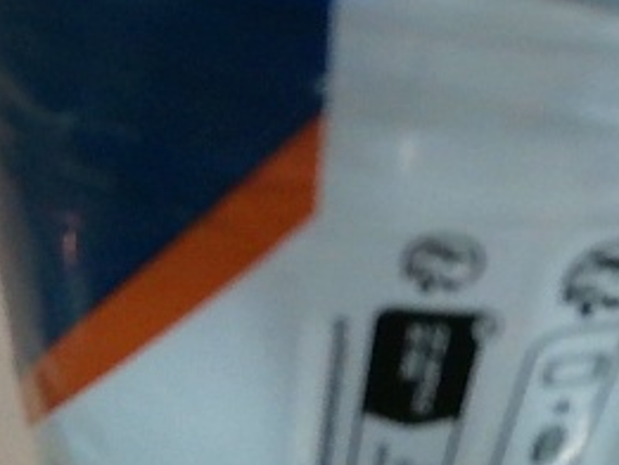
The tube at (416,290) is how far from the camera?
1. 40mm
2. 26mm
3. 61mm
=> 3.
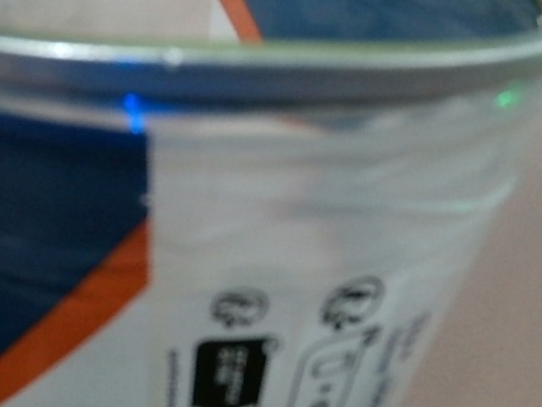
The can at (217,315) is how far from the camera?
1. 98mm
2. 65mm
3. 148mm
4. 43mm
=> 2.
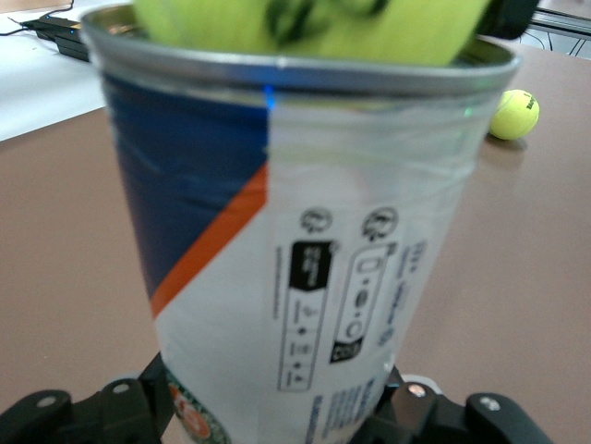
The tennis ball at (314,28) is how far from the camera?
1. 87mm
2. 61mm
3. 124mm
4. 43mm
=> 2.
